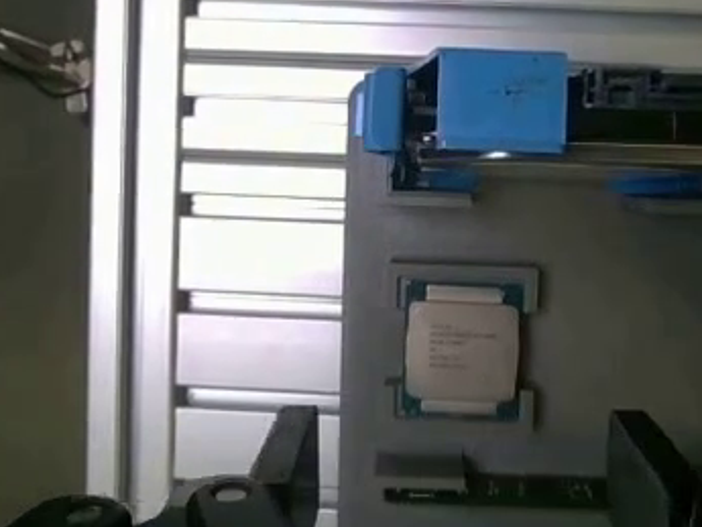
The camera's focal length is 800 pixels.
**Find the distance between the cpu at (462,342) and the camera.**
30.4 cm.

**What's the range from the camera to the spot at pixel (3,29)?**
112.5 cm.

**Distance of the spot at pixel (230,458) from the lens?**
33.7 cm.

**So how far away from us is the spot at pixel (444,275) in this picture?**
30.7 cm.

